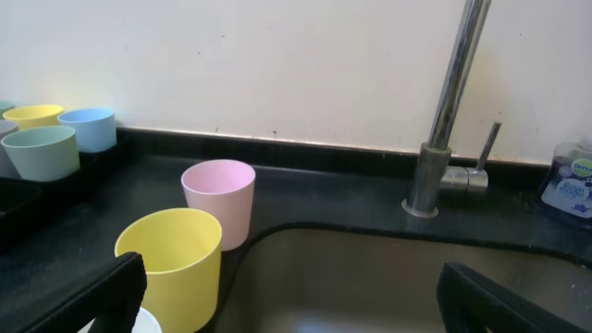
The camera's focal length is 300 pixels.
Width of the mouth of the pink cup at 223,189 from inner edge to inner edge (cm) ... 6.8
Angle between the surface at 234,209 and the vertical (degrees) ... 8
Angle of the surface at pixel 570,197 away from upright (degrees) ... 0
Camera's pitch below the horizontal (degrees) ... 28
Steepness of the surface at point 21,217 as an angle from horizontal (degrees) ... 86
